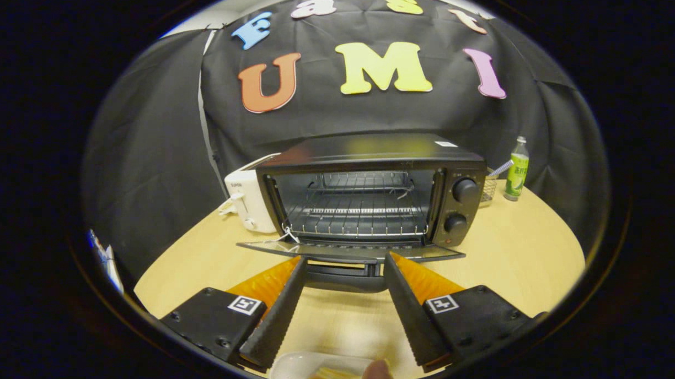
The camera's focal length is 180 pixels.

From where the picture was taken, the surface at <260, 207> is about 343 millimeters away.
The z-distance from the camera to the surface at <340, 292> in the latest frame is 223 millimeters.
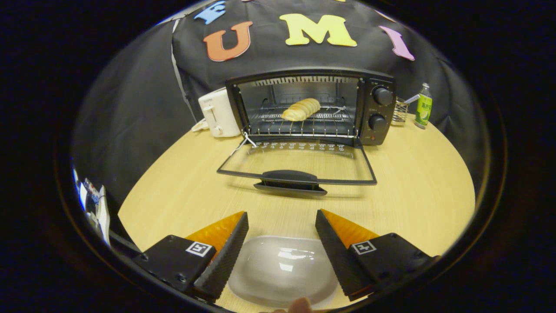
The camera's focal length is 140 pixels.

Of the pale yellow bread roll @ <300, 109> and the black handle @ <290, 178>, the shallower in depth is the black handle.
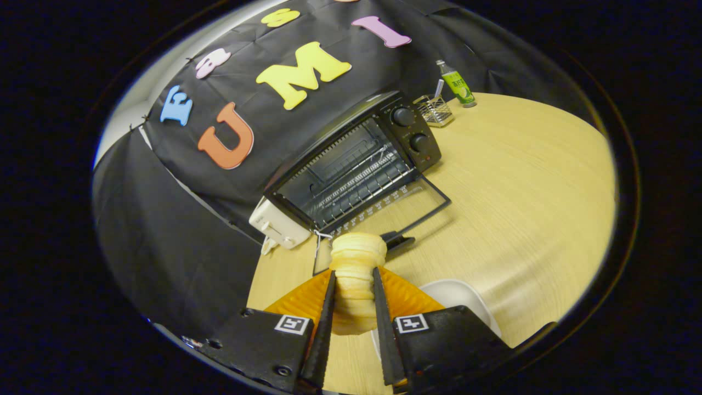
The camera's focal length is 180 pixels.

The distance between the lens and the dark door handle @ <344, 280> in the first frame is 137 millimeters.
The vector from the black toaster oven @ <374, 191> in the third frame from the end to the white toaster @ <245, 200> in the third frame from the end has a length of 294 millimeters.
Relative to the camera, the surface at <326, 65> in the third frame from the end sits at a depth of 559 millimeters.
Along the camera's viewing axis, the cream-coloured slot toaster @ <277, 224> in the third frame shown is 432 millimeters out.
